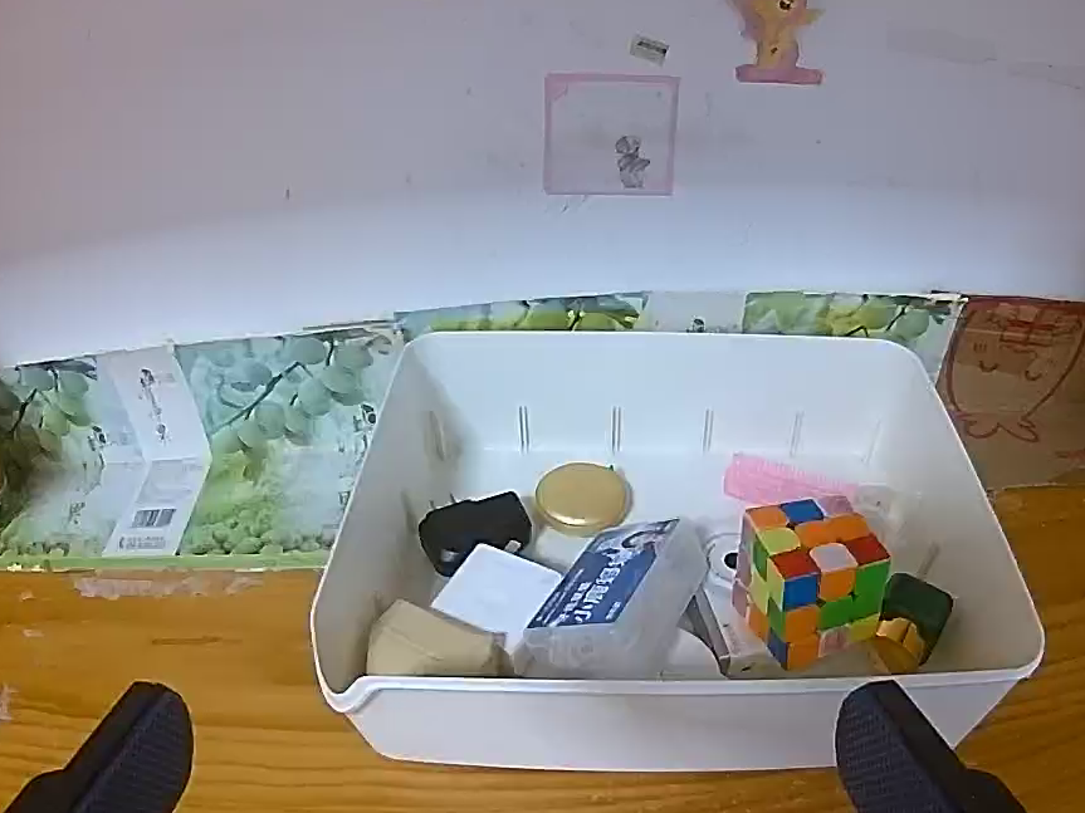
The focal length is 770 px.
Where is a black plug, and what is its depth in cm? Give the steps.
Position in the image: (474, 527)
Opposite edges: (423, 549), (527, 512)
Size in pixels = √((527 − 423)² + (549 − 512)²) = 110 px
Real size ≈ 6.1 cm
Distance from the camera = focal length × real size ÷ size in pixels = 770 × 6.1 ÷ 110 = 42.7 cm
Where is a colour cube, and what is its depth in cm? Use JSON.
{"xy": [814, 589], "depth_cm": 31.0}
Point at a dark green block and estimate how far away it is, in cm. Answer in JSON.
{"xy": [917, 615], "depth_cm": 33.7}
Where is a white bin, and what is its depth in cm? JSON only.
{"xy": [682, 734], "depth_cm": 29.8}
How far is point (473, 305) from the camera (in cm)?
45.5
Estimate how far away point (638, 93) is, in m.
0.370
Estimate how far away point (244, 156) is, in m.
0.390
